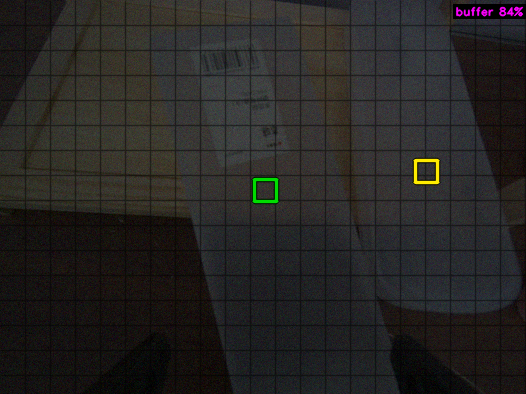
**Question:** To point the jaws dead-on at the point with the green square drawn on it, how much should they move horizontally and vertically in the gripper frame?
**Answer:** Left by 0.7 cm, up by 4.8 cm

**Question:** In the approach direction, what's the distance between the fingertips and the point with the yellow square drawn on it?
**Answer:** About 6.1 cm

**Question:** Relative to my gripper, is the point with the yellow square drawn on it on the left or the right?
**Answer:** Right

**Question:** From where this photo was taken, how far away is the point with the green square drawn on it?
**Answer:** About 10.4 cm

